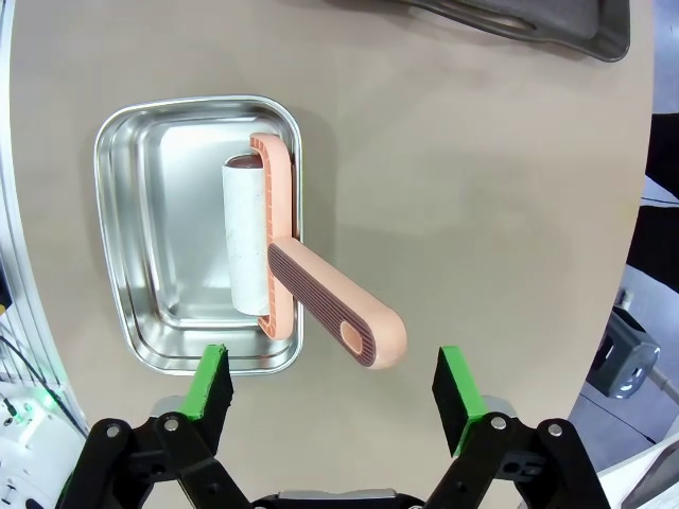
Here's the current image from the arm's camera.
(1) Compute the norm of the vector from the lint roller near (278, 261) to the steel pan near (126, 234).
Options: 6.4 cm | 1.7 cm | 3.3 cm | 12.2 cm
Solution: 12.2 cm
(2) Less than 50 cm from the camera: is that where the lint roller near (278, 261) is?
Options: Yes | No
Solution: Yes
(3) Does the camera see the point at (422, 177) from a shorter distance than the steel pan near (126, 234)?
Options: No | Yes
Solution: No
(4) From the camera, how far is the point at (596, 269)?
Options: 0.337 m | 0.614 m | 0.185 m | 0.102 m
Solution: 0.337 m
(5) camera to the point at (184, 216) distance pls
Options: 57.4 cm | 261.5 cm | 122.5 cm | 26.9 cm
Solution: 26.9 cm
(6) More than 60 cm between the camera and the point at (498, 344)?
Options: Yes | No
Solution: No
